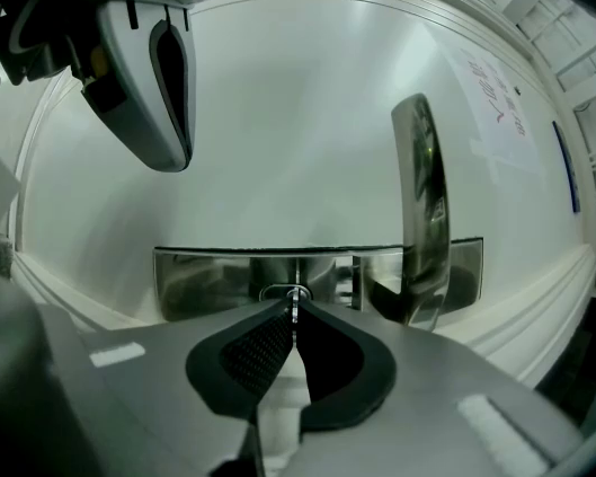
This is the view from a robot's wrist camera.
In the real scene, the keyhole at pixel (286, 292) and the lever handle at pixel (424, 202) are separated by 0.106 m, point to point.
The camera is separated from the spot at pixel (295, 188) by 0.136 m.
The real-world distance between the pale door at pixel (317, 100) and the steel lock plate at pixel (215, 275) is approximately 0.183 m.
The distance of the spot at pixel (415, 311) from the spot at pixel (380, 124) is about 0.159 m.
